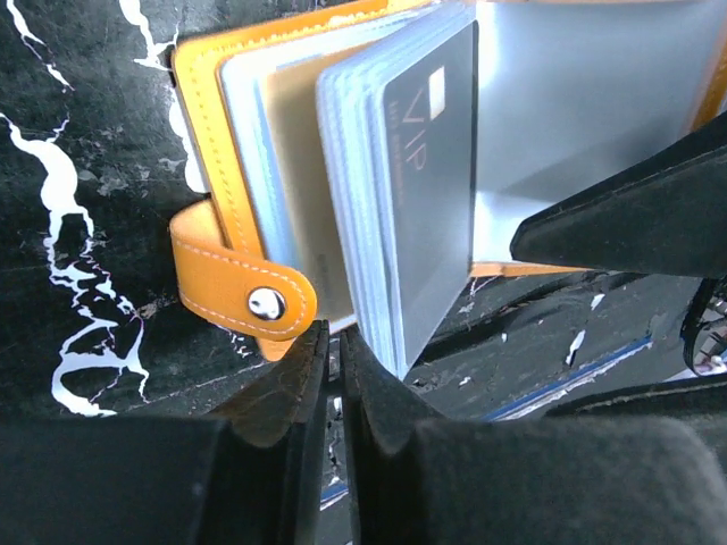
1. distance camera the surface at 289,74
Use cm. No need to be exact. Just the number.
12
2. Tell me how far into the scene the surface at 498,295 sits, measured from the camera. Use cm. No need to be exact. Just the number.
24
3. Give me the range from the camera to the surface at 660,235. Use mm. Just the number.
139
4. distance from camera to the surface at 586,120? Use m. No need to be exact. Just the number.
0.16
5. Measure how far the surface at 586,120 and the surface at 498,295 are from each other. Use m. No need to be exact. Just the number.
0.10
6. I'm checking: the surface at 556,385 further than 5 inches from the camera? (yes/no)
Yes
